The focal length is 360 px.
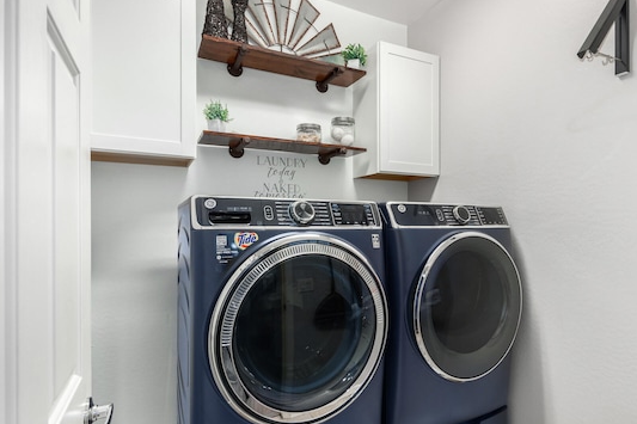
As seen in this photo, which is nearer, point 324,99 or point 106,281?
point 106,281

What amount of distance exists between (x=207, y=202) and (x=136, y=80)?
71 cm

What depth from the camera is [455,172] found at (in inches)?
80.5

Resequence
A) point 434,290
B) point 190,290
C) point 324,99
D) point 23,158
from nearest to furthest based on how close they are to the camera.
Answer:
point 23,158 → point 190,290 → point 434,290 → point 324,99

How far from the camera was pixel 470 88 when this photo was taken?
6.42ft

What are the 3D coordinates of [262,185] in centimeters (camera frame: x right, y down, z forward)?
(-30, -14, 200)

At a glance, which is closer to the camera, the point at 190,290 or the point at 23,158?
the point at 23,158

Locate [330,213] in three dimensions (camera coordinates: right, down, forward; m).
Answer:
(0.05, 0.00, 1.33)

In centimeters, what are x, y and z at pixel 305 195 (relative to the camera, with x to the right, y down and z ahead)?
(-7, -10, 209)

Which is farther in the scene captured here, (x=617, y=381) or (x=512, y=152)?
(x=512, y=152)

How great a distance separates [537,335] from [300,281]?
1.15 m

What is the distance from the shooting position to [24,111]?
52 cm

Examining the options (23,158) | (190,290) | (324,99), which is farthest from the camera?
(324,99)

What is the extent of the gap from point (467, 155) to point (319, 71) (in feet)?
3.08

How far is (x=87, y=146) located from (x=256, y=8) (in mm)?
1315

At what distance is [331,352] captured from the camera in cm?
127

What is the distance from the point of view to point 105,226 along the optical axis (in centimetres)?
166

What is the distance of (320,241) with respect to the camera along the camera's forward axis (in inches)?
48.2

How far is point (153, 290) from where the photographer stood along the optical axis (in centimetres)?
174

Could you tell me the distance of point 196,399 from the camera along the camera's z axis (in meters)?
1.10

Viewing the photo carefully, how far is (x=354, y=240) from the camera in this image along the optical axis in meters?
1.32

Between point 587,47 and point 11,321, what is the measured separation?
1.62 meters

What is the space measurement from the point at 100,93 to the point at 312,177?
1.08 metres
